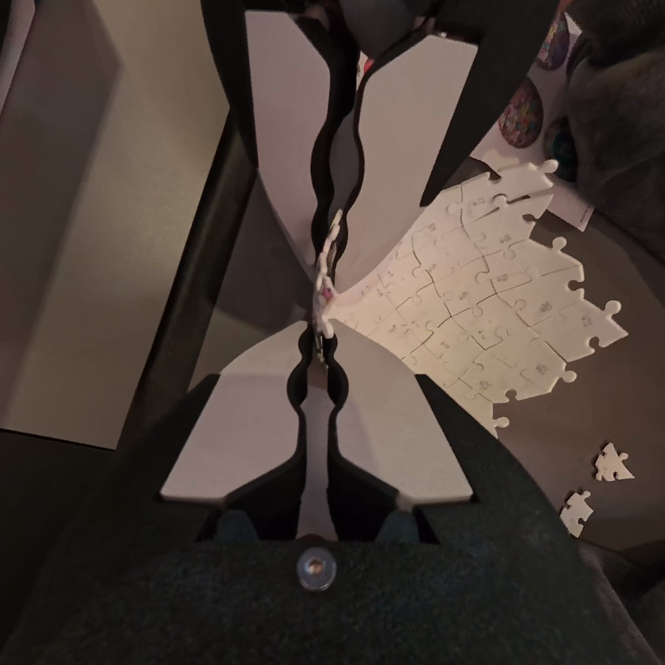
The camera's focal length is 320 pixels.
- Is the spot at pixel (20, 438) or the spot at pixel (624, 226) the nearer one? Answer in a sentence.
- For the spot at pixel (20, 438) versus the spot at pixel (624, 226), closer to the camera is the spot at pixel (20, 438).
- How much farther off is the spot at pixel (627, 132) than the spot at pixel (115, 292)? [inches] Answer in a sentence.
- Seen from the camera, the spot at pixel (627, 132) lies further off than the spot at pixel (115, 292) by about 1.5in.
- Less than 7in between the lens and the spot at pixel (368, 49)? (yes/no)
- yes
